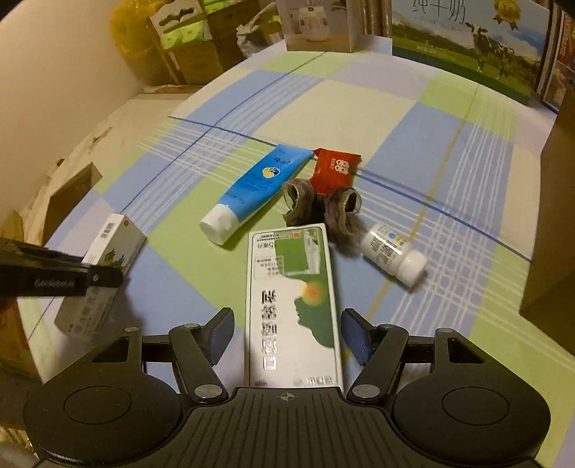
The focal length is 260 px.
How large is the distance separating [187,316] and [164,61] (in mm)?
1397

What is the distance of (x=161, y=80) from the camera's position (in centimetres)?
117.3

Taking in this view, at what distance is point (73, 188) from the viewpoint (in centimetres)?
66.1

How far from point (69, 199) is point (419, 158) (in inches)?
36.48

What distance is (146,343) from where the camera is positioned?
0.080 m

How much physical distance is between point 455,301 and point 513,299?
2.31 inches

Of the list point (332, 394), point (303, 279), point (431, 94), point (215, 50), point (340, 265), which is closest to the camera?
point (332, 394)

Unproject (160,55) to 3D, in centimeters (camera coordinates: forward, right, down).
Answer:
(100.5, -65.0, -99.7)

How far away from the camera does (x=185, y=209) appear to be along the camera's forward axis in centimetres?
26.2

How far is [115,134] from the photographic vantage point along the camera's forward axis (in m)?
1.023

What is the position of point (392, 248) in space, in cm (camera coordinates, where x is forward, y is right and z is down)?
(17.2, 7.1, -0.1)

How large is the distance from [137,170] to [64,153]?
141.5cm

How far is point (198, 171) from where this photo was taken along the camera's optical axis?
29.0 cm

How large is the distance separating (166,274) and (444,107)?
390 millimetres

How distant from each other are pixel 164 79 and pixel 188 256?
1445mm

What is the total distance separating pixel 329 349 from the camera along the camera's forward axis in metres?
0.124

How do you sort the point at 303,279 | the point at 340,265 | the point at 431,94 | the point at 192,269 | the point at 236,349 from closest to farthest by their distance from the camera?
the point at 303,279 < the point at 236,349 < the point at 340,265 < the point at 192,269 < the point at 431,94

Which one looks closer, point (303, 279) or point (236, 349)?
point (303, 279)

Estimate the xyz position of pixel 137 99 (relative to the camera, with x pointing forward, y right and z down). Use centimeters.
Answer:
(119.6, -85.7, -85.8)

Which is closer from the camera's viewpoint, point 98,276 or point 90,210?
point 98,276

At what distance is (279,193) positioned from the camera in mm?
249

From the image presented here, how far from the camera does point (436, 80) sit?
0.321 m
